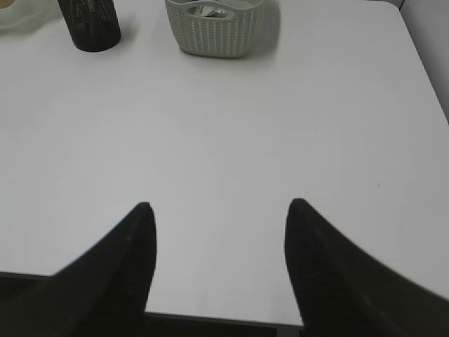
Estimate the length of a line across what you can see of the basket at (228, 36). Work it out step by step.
Real span ≈ 12.7 cm
Edge pixels: (172, 28), (258, 28)
Span in the image = 258 - 172 = 86 px
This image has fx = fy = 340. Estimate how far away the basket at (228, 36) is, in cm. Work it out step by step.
Depth = focal length · real span / span in the image = 340 · 12.7 / 86 = 50.2 cm
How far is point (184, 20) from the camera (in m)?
0.489
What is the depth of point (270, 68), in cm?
52.0
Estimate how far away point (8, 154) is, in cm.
41.5
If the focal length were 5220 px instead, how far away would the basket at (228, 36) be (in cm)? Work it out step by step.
Depth = focal length · real span / span in the image = 5220 · 12.7 / 86 = 770.9 cm
